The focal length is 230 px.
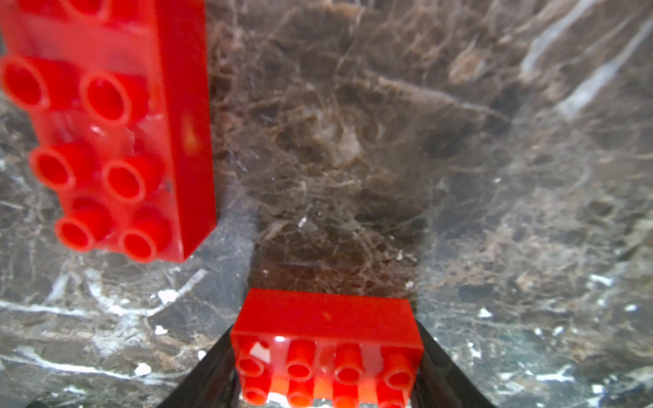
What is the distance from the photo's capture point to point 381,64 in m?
0.059

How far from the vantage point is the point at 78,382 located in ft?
0.421

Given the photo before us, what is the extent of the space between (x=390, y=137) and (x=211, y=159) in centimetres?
5.5

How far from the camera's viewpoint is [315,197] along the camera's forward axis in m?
0.075

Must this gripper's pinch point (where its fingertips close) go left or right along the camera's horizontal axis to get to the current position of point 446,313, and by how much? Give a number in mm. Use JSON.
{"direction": "right", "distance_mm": 48}

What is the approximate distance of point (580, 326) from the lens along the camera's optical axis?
0.091 meters

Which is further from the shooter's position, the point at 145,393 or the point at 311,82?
the point at 145,393

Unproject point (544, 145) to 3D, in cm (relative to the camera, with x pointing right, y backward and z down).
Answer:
(6.2, -6.5, -1.5)

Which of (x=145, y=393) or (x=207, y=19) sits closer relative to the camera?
(x=207, y=19)

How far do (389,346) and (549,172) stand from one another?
69 mm

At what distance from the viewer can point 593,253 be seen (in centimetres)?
7.7

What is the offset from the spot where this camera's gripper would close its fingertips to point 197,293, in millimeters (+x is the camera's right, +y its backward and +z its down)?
(-54, 0, -15)

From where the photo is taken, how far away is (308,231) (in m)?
0.081

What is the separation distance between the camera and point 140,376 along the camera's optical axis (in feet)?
0.403

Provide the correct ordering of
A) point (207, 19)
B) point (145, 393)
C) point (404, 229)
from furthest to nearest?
point (145, 393), point (404, 229), point (207, 19)

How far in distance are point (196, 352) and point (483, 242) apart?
0.134 m

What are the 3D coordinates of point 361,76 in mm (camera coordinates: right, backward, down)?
(9, -61, -31)

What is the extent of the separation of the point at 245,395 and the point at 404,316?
0.062 m

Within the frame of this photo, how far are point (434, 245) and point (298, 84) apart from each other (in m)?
0.066

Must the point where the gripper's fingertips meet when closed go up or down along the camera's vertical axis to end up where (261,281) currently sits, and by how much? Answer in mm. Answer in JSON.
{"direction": "up", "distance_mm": 22}

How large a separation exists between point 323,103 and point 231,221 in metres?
0.049

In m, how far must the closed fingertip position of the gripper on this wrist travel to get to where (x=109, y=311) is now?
0.099

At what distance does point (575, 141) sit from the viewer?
6.4 centimetres

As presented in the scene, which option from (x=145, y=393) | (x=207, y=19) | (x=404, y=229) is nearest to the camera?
(x=207, y=19)

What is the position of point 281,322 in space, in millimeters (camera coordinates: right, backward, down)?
(-15, -78, 38)

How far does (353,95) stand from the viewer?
0.206ft

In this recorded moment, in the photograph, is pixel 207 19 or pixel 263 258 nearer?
pixel 207 19
